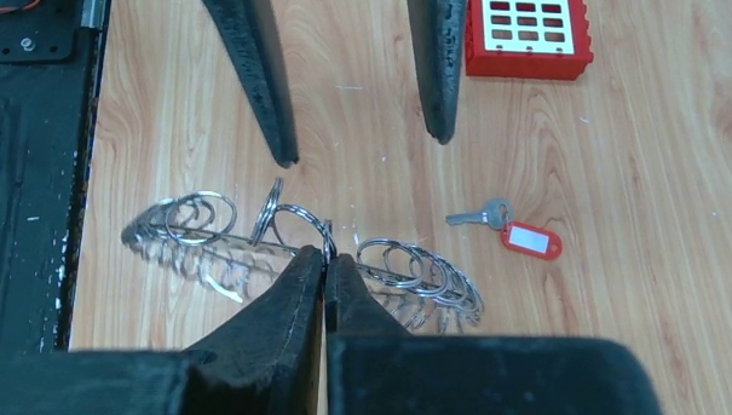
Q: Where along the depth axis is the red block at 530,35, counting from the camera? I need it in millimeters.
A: That's 428 mm.
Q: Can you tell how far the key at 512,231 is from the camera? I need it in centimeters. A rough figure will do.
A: Approximately 41 cm.
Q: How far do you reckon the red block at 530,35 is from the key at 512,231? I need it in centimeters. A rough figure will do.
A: Around 16 cm.
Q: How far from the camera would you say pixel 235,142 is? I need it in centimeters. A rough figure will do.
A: Maybe 42 cm.
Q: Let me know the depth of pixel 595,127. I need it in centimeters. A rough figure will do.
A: Maybe 44 cm.
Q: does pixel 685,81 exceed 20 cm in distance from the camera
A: yep
